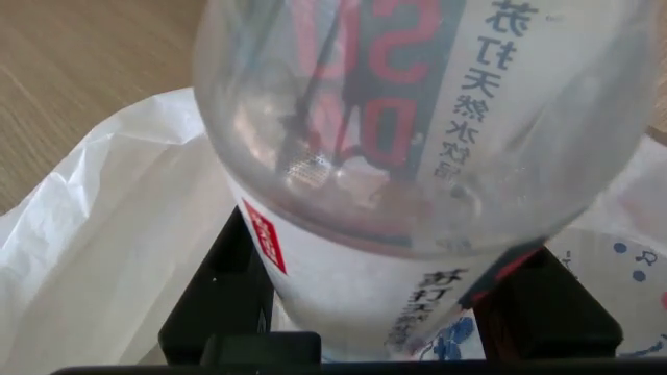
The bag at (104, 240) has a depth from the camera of 15.5 cm.
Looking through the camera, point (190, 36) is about 36.2 cm away.
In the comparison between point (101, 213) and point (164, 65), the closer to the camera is point (101, 213).
